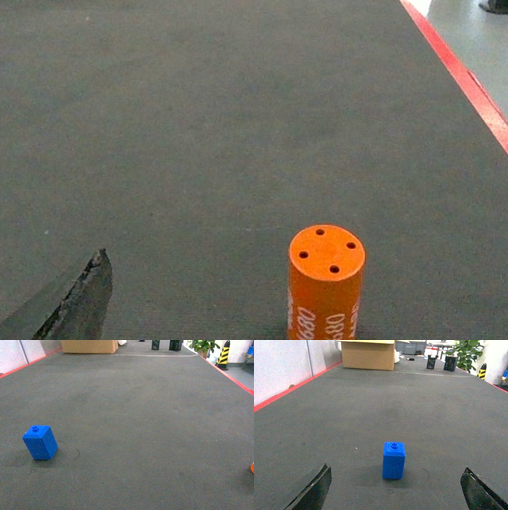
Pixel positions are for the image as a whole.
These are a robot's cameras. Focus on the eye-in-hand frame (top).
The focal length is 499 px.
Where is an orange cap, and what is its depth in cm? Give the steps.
Position in the image: (324, 293)
Opposite edges: (289, 296), (360, 297)
Span in pixels = √((360 − 289)² + (297 − 296)²) = 71 px
Real span ≈ 4.1 cm
Distance = focal length × real span ÷ span in pixels = 499 × 4.1 ÷ 71 = 28.8 cm
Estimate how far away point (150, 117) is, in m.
0.610
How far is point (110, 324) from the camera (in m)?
0.333
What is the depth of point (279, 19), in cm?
97.5
